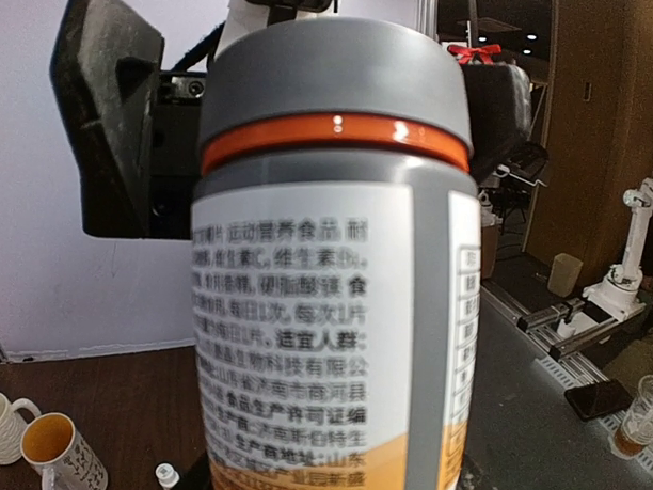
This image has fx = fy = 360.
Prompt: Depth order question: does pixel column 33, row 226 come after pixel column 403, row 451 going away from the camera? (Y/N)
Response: Y.

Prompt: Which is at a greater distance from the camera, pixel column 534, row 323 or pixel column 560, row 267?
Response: Pixel column 560, row 267.

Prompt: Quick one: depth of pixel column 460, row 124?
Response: 2.2 in.

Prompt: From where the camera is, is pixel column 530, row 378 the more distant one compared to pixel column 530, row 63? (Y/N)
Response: N.

